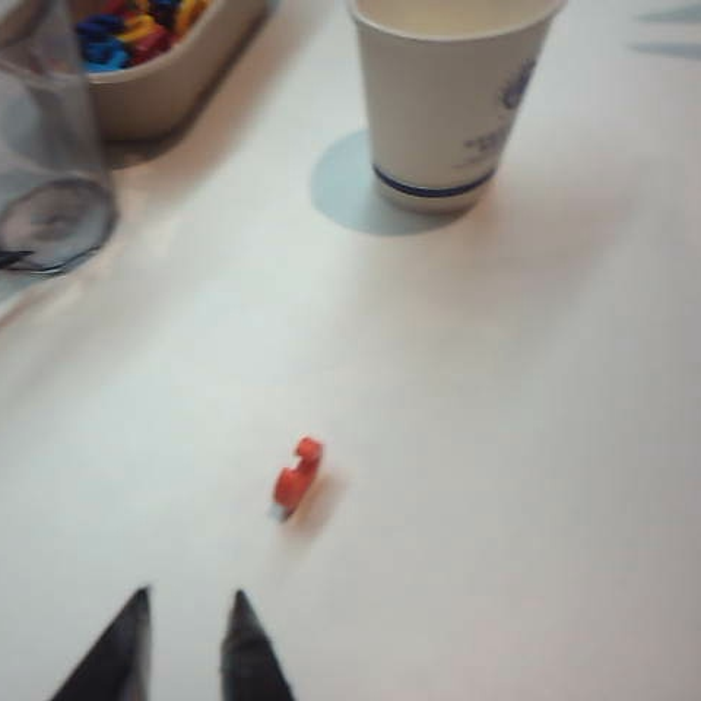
fingertips to the white paper cup @ x=447, y=64 (centimeters; use signs: + is right and down and forward):
+7, -6, +17
